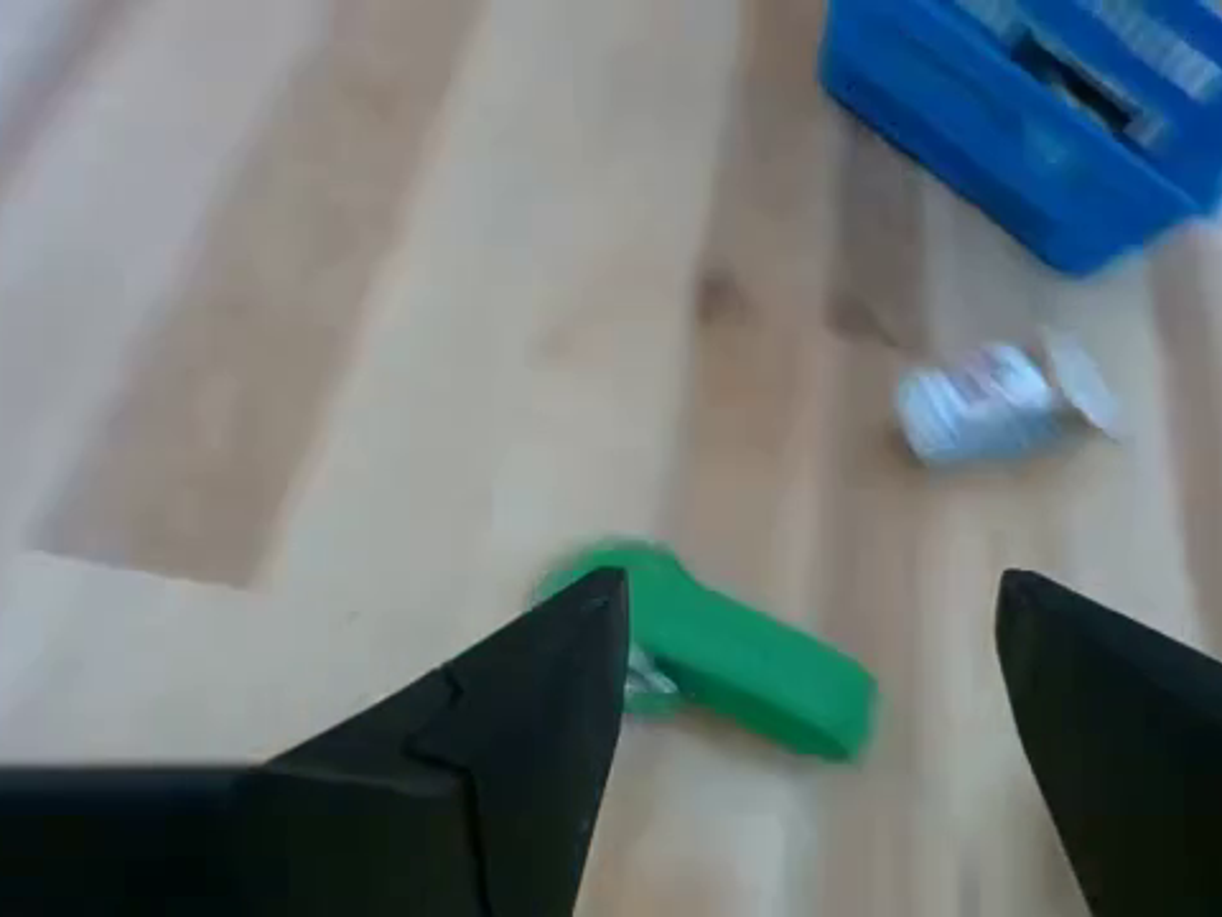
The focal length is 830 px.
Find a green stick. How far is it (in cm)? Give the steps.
Position in the image: (724, 666)
Opposite edges: (548, 573), (858, 753)
Size in the image = √((858 - 548)² + (753 - 573)²) = 358 px
True size ≈ 8.3 cm
Distance = focal length · true size / size in the image = 830 · 8.3 / 358 = 19.2 cm
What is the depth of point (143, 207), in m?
0.217
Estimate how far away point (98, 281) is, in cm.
20.6
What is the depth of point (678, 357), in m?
0.246
